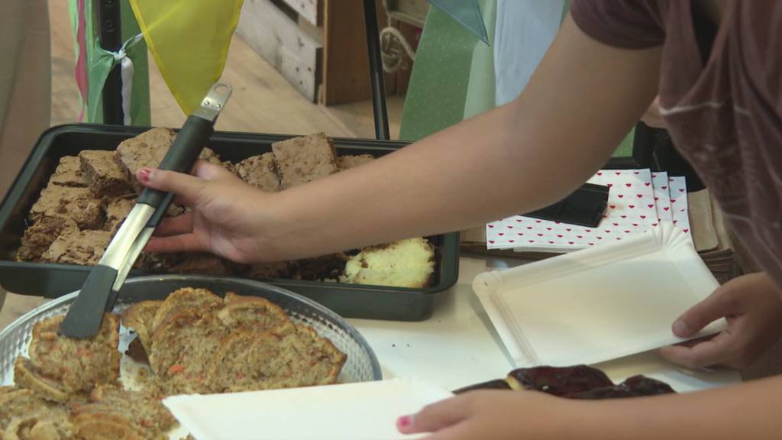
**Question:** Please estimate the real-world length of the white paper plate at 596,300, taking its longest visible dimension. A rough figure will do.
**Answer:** My estimate is 19 centimeters.

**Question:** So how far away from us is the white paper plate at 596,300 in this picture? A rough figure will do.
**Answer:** Around 114 centimeters.

